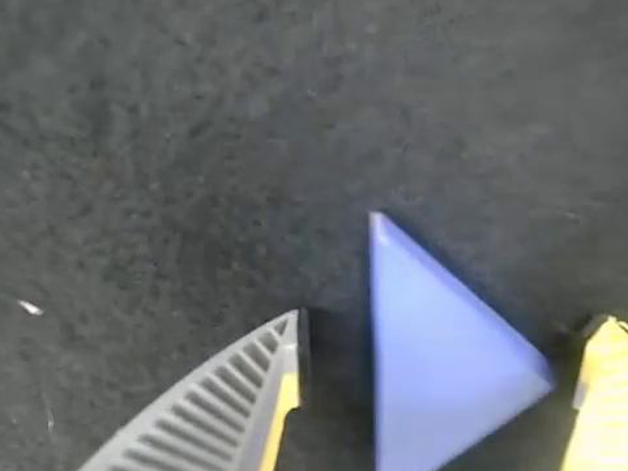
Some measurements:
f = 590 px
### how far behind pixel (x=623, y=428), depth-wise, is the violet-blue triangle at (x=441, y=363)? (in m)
0.025 m

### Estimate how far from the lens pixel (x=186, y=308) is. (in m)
0.114 m

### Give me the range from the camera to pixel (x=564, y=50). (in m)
0.089 m

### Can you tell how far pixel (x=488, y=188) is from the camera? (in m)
0.100 m

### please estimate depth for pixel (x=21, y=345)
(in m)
0.119 m

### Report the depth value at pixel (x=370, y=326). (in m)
0.115 m

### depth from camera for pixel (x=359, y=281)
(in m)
0.110 m

